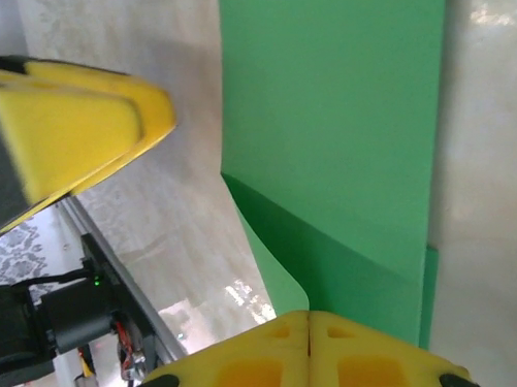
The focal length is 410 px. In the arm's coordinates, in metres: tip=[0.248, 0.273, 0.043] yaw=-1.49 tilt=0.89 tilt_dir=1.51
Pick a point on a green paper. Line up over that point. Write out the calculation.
Green paper: at (332, 11)
Going straight down, the gripper lands at: (393, 283)
Offset right in the image ≈ -0.027 m
Offset up in the image ≈ 0.070 m
Image right, in the arm's axes = (cos(yaw), sin(yaw)) = (cos(-1.49), sin(-1.49)) = (0.081, -0.997)
Image up, in the arm's axes = (-sin(yaw), cos(yaw)) = (0.997, 0.081)
Move = offset right · image right + offset up · image up = -0.027 · (0.081, -0.997) + 0.070 · (0.997, 0.081) = (0.068, 0.033) m
Target = tip + move = (0.248, 0.273) + (0.068, 0.033) = (0.316, 0.306) m
Distance to move = √(0.068² + 0.033²) = 0.076 m
Lined up already (within 0.02 m)? 0.076 ≥ 0.02, so no
